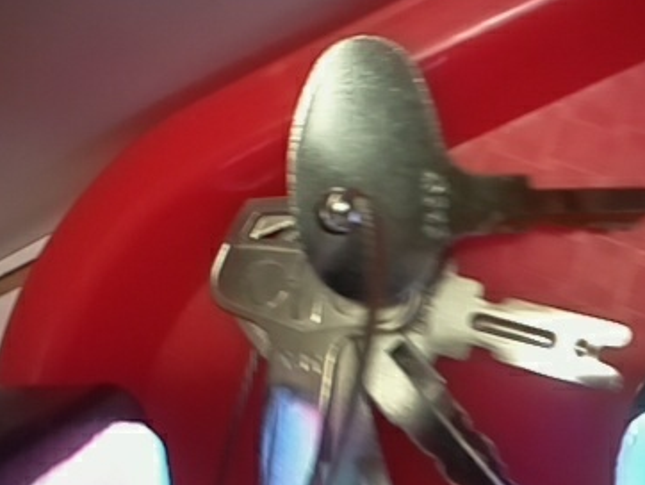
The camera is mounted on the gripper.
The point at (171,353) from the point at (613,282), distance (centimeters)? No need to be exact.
~8 centimeters
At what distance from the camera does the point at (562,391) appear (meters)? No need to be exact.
About 0.09 meters from the camera.
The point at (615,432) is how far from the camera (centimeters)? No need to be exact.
Looks like 9 centimeters.
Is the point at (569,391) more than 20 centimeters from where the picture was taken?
No.
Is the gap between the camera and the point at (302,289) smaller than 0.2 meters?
Yes.
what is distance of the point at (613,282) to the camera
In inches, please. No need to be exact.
4 inches, roughly.
